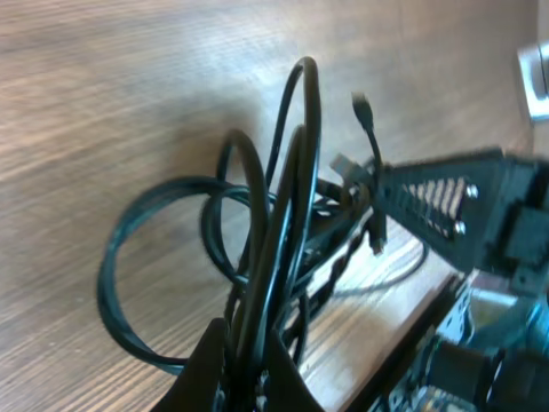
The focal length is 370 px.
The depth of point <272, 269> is 8 centimetres.
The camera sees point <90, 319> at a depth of 20 centimetres.
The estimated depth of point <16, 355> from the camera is 18 centimetres.
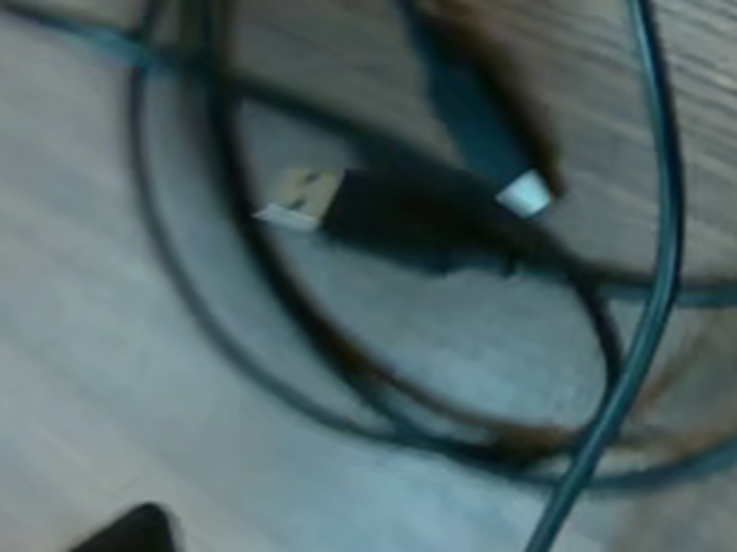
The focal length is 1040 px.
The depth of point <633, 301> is 17 centimetres.
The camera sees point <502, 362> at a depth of 19 centimetres.
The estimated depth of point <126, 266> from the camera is 26 centimetres.
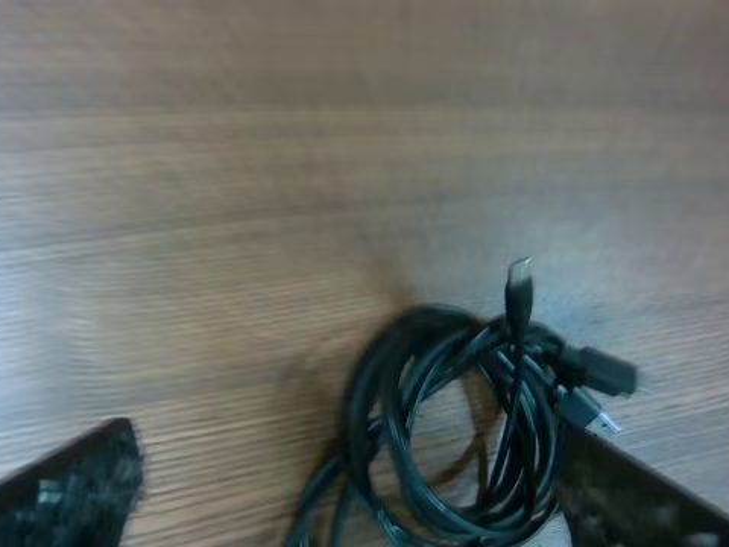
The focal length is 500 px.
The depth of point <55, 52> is 16 centimetres.
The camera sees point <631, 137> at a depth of 25 centimetres.
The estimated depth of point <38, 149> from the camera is 16 centimetres.
